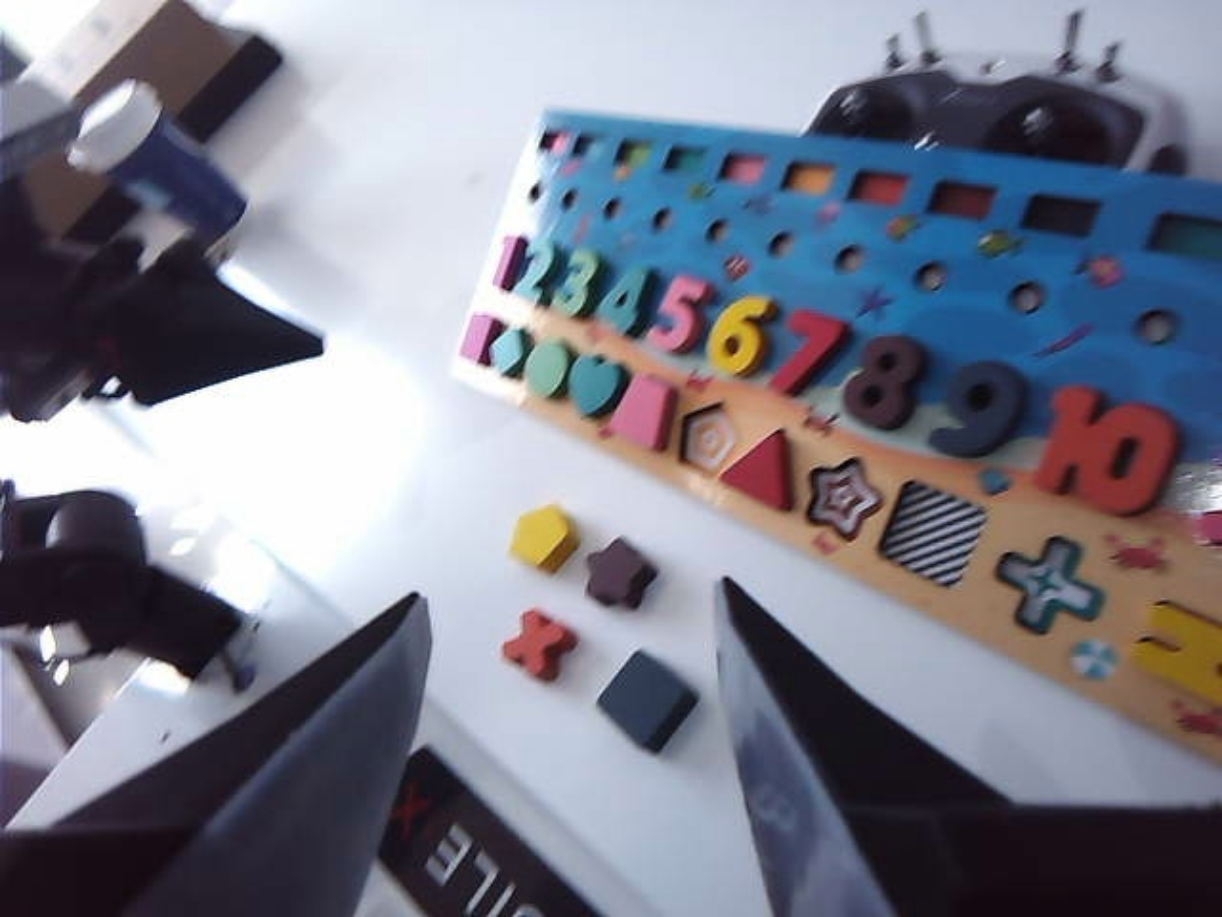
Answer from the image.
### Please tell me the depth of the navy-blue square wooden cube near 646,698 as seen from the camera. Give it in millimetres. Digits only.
342

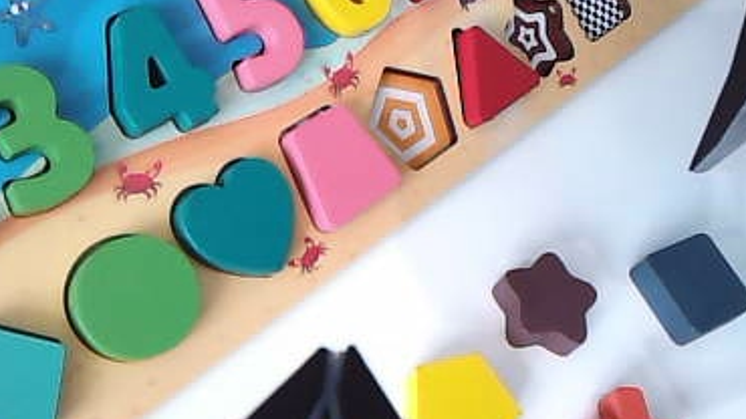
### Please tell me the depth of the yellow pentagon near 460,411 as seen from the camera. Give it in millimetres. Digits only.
274

